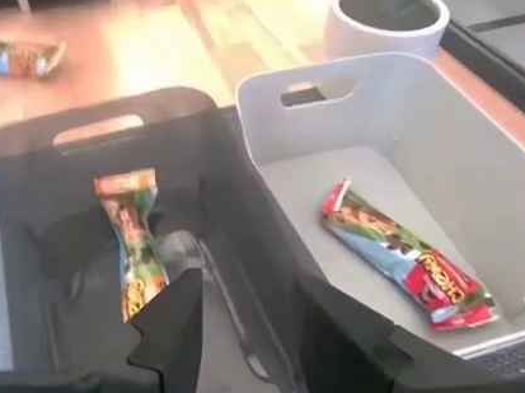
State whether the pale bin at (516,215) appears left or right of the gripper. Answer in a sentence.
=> From the hand's current position, the pale bin at (516,215) is to the right.
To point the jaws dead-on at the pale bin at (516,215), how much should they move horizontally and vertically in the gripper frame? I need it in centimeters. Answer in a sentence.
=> The alignment correction needed for the pale bin at (516,215) in the tool frame is 17.1 centimeters right and 2.3 centimeters down.
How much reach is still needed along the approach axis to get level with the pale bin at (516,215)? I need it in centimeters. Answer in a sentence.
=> To be level with the pale bin at (516,215), the gripper must still advance 13.5 centimeters.
